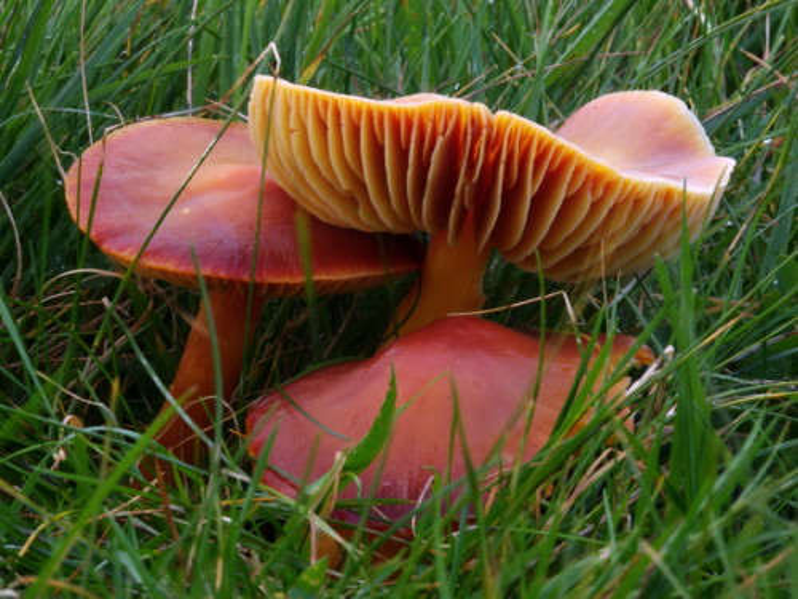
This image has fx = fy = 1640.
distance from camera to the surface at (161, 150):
31.1 cm
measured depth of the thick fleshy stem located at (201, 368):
30.8 cm
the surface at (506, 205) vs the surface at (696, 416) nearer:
the surface at (696, 416)
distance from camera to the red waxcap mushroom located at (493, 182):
28.2 cm
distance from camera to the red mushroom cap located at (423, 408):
27.2 cm
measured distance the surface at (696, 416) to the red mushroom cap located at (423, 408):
4.6 cm
